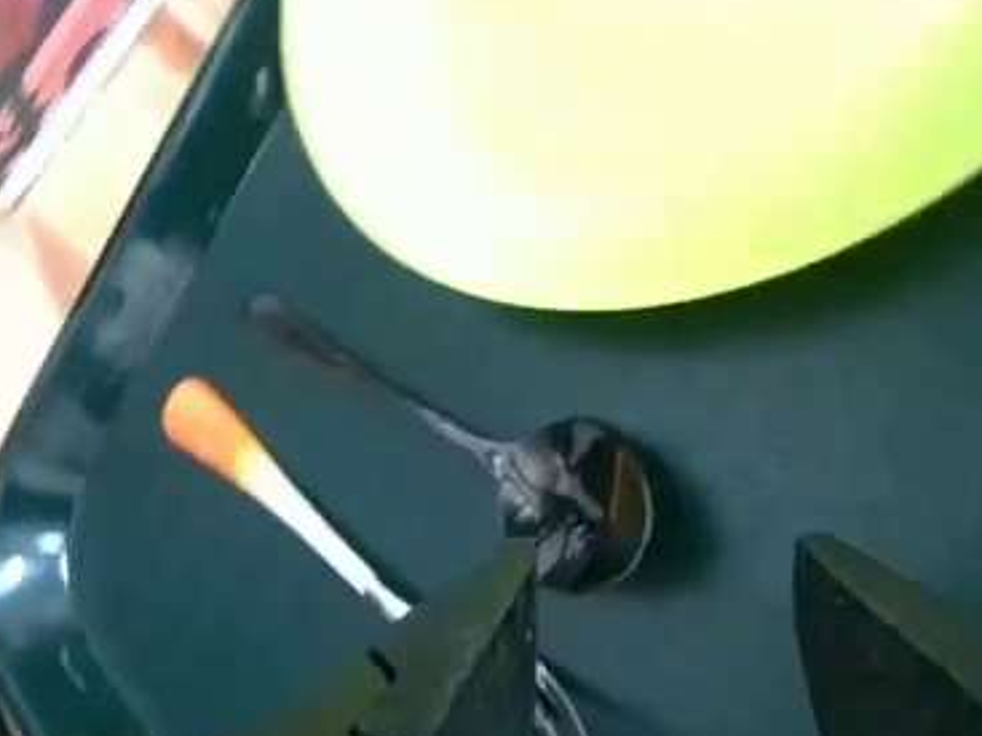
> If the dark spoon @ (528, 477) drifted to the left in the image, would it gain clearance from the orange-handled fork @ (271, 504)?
no
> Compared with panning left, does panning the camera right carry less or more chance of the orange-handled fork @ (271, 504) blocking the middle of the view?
less
